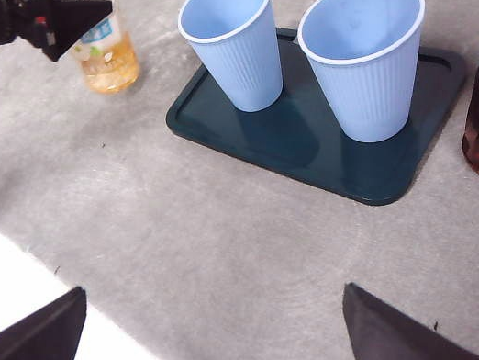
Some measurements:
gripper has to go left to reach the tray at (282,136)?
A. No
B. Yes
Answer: A
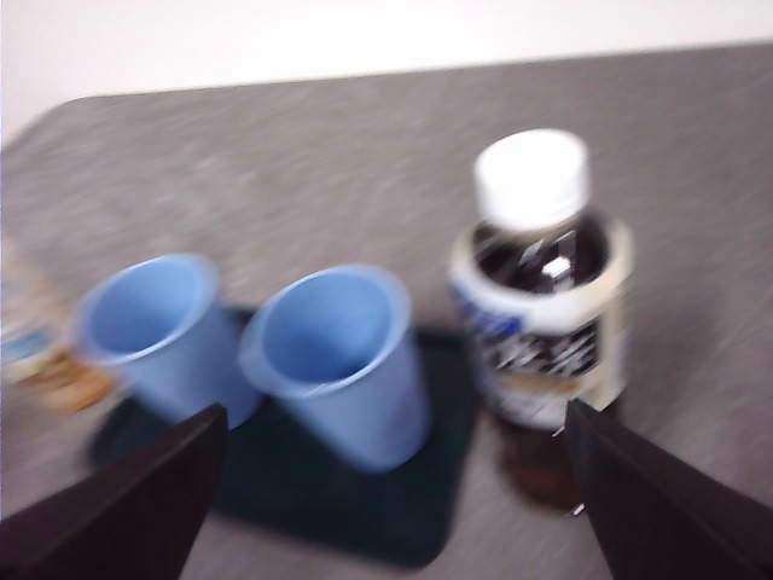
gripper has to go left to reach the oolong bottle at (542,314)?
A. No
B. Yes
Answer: A
